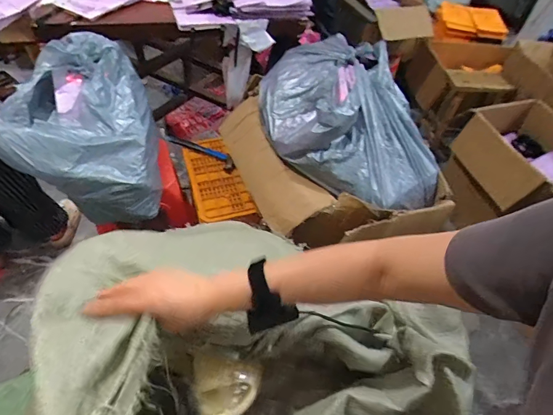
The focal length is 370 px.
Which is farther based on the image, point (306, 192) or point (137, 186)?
point (306, 192)

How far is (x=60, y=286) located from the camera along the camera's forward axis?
0.485 metres

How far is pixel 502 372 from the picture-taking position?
144.7 centimetres

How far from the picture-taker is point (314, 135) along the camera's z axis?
115.9 centimetres

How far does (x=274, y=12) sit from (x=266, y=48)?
5.20 inches

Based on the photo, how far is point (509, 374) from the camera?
4.712 ft

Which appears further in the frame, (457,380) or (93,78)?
(93,78)

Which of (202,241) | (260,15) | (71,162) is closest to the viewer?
(202,241)

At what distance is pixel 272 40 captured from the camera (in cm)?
145.7

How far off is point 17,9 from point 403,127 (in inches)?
59.88

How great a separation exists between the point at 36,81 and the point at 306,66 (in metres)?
0.842

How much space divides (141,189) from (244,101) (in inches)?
22.25

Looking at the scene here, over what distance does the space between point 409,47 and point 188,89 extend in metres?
1.484

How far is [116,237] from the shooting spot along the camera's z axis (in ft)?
1.966

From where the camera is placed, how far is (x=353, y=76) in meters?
1.308

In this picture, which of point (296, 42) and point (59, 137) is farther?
point (296, 42)

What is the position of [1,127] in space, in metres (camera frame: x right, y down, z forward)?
(-0.670, -0.194, 0.911)

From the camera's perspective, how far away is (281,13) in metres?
1.407

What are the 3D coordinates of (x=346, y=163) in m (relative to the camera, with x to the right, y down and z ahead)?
(0.223, -0.140, 1.191)

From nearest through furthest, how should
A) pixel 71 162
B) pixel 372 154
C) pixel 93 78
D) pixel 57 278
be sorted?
pixel 57 278, pixel 71 162, pixel 93 78, pixel 372 154

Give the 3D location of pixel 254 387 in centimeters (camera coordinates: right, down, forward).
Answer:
(-3.3, 26.9, 55.8)

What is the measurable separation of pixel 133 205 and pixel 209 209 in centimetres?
29.3

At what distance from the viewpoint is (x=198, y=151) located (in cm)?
157.3
